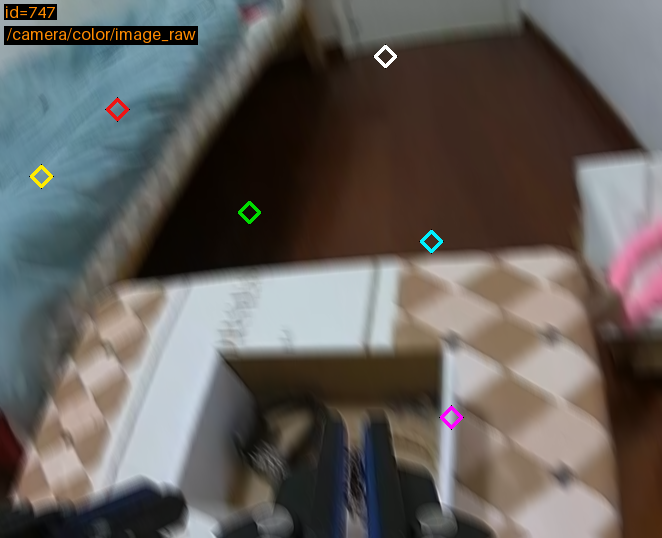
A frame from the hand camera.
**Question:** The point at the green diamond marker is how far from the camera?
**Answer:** 144.0 cm.

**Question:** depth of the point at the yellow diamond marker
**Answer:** 63.1 cm.

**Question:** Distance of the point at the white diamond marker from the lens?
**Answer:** 214.2 cm.

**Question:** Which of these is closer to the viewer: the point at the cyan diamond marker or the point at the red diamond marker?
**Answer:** The point at the red diamond marker.

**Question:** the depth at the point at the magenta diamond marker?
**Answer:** 25.9 cm.

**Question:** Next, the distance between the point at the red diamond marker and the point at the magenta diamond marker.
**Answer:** 82.5 cm.

